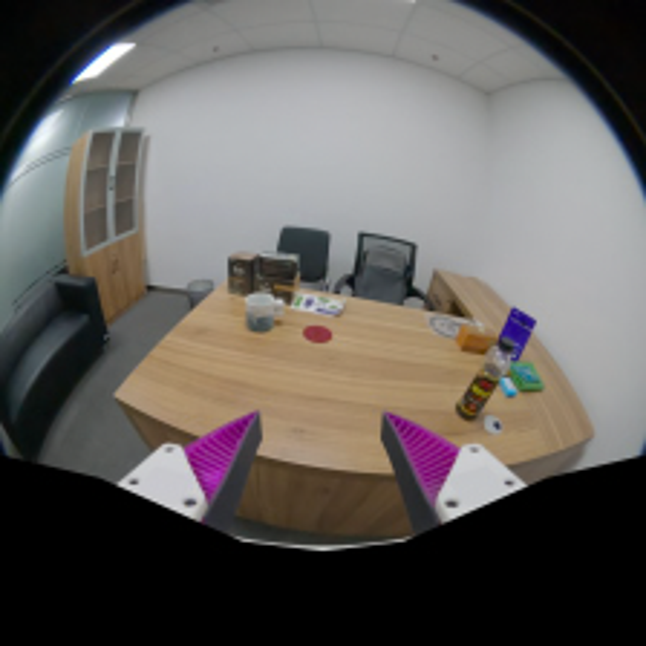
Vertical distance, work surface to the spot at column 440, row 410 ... 0 millimetres
